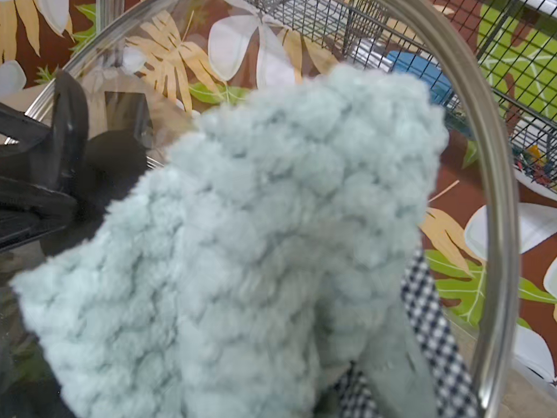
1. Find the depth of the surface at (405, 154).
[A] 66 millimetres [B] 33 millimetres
A
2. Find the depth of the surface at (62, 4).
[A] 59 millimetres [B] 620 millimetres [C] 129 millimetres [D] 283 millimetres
B
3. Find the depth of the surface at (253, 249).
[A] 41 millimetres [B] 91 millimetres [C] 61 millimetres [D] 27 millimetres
C
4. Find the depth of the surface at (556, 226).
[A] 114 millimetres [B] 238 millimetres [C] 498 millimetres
C
